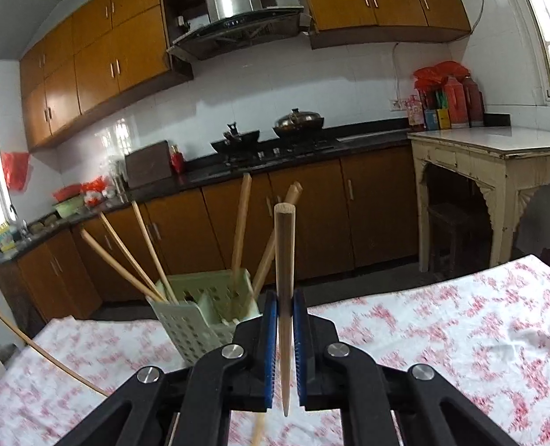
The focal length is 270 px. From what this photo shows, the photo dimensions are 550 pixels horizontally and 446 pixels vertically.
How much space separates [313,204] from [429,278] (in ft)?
2.551

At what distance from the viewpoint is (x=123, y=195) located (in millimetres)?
1818

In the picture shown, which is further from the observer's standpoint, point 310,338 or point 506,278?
point 506,278

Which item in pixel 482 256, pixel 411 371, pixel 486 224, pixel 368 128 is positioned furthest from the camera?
pixel 368 128

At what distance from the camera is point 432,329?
1.071ft

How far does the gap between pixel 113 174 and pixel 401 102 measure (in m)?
2.289

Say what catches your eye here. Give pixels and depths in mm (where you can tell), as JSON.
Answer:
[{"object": "worn cream side table", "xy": [507, 171], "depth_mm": 527}, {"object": "holder", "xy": [206, 317]}]

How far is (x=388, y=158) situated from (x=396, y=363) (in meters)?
1.214

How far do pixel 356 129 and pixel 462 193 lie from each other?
846mm

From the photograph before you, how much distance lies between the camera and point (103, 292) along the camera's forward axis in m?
1.764

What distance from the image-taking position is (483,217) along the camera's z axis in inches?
36.81

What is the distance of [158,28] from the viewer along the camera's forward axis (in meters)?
1.295

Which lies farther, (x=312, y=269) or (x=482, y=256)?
(x=312, y=269)

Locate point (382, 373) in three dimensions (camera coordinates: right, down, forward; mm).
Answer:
(31, 44, 66)

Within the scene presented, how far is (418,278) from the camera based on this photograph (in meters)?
1.358

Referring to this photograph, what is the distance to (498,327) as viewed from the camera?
27.6cm

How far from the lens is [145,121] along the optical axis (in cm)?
186.9

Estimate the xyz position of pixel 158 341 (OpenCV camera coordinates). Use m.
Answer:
(-0.215, 0.216, 0.435)
